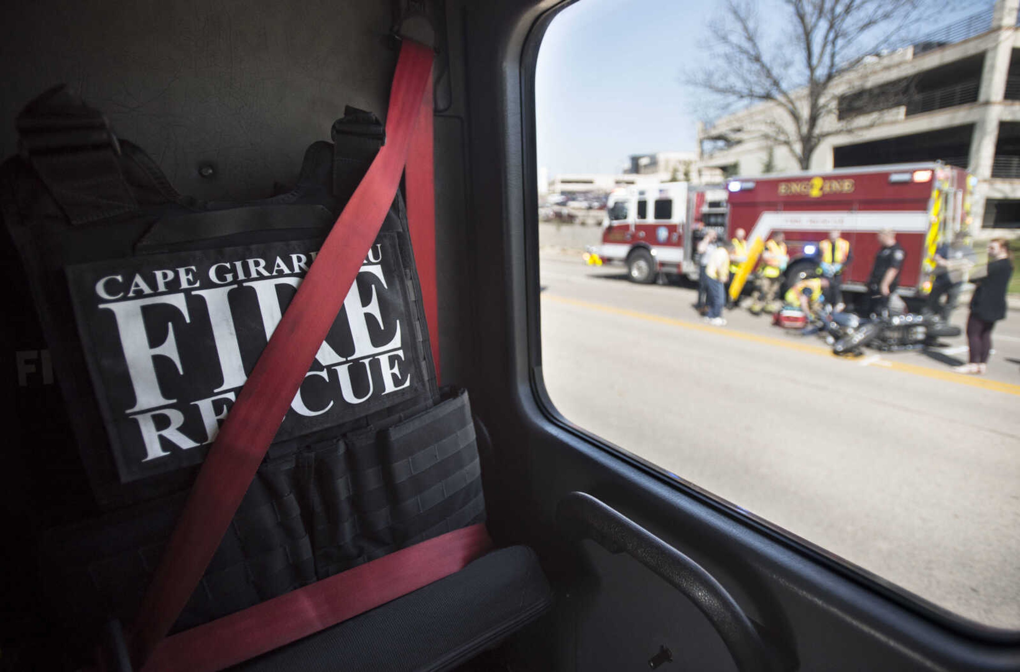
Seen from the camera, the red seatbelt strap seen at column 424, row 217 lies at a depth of 0.669 m.
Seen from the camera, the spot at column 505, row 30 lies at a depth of 0.662 m.
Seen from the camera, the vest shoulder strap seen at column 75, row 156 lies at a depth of 0.489 m.
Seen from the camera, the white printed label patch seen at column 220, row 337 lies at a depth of 0.526 m.
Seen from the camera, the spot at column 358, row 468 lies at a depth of 0.563 m.
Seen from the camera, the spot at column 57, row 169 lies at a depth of 0.486 m.
